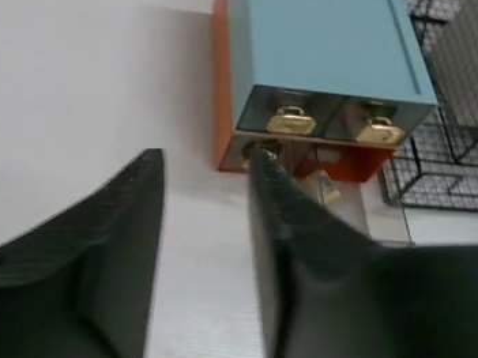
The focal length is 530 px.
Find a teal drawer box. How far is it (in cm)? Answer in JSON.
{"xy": [326, 60], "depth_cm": 44.9}
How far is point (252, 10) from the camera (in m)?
0.464
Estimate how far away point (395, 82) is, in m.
0.453
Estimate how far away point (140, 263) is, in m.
0.106
